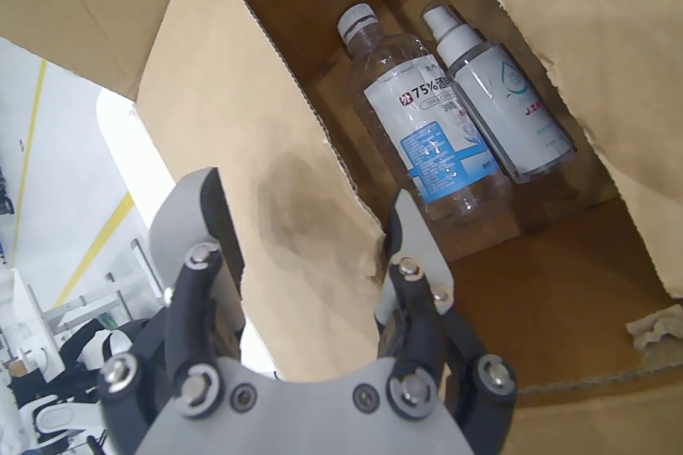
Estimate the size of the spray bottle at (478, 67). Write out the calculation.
True span ≈ 13.8 cm
Endpoints: (435, 4), (548, 171)
Span in the image = √((548 - 435)² + (171 - 4)²) = 202 px
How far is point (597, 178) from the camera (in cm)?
18.6
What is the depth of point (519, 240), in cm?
21.2
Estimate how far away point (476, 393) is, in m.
0.065
